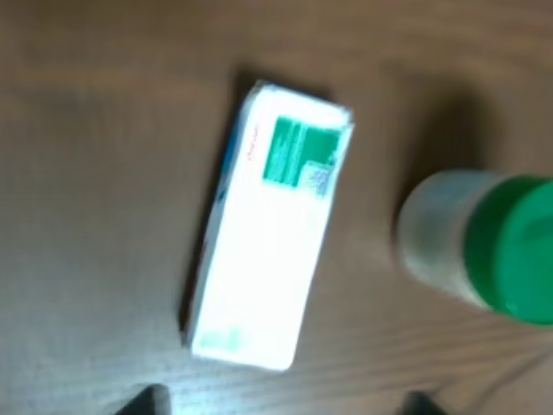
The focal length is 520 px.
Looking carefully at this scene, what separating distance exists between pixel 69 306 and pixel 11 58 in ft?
0.370

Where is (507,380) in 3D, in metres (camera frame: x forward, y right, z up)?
(0.335, 0.154, -0.116)

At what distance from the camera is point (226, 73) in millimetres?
255

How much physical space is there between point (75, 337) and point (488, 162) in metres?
0.250

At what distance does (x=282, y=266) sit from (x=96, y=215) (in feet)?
0.298

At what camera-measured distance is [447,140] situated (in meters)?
0.300

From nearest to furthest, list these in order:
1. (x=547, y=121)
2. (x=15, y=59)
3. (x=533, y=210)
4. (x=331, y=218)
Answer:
(x=533, y=210), (x=15, y=59), (x=331, y=218), (x=547, y=121)

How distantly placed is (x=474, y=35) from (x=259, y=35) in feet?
0.421

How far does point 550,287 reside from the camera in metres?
0.207

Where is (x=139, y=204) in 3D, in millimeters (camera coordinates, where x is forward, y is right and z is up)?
(248, -66, 1)

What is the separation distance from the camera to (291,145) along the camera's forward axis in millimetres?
246

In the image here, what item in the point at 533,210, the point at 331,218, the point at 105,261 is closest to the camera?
the point at 533,210

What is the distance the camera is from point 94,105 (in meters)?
0.237

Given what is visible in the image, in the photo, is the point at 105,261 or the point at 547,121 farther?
the point at 547,121

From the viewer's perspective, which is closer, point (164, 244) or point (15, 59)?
point (15, 59)

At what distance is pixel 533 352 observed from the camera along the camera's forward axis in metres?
0.340

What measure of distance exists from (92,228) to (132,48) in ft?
0.278

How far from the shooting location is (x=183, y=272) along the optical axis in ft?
0.847

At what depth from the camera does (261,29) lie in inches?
10.18

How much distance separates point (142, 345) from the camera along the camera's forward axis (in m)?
0.255

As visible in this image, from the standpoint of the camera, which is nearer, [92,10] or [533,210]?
[533,210]

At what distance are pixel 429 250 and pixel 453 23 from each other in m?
0.132

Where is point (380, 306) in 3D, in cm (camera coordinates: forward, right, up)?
(29.8, 6.1, -5.8)
